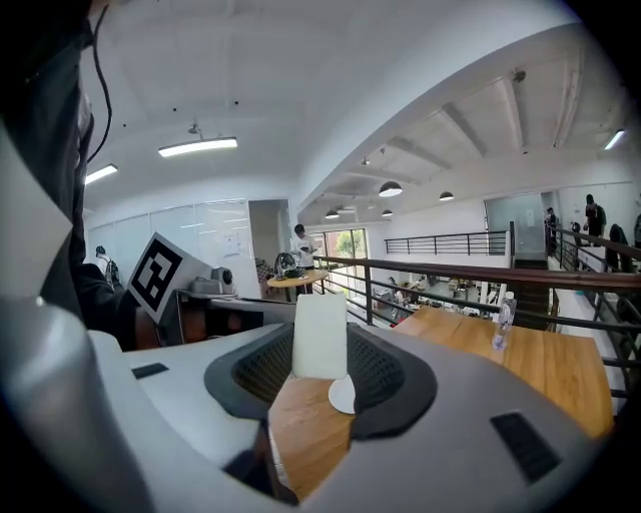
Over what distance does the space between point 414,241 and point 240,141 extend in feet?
25.61

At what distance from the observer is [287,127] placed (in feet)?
7.92

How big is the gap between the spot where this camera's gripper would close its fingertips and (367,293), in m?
1.65

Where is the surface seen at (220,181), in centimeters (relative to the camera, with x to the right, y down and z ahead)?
(-209.5, -148.3, 266.6)

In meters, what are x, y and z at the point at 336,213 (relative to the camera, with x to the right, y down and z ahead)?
(0.582, -1.503, 5.745)

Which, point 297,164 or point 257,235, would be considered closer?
point 297,164

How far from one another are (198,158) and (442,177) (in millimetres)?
7726

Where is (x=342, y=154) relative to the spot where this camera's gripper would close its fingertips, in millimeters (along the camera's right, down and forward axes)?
(251, -1186, 1462)

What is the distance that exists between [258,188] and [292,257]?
5.642 feet

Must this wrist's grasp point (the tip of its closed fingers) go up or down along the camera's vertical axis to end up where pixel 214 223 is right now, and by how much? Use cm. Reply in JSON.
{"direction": "up", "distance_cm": 64.0}

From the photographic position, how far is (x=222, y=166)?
2.63 m

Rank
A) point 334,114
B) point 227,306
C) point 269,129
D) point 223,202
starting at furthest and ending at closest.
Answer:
1. point 223,202
2. point 269,129
3. point 334,114
4. point 227,306

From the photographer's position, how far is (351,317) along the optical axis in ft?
6.70

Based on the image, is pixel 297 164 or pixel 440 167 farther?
pixel 440 167

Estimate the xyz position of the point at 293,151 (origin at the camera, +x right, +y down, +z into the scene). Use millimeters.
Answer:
(-644, -2406, 3197)

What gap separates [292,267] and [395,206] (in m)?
6.65

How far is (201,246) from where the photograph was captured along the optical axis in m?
2.61

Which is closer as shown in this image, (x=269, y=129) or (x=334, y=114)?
(x=334, y=114)

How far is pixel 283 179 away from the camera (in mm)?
3219

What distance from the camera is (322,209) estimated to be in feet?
20.54

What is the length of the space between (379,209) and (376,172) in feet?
9.27

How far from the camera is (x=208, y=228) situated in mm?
2658

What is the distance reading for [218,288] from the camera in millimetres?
140

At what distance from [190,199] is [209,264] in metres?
1.39

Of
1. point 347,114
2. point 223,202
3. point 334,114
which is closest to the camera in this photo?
point 347,114

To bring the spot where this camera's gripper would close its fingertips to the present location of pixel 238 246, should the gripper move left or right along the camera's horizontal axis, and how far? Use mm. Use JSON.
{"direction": "left", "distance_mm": 1698}

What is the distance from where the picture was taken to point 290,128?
8.051 feet
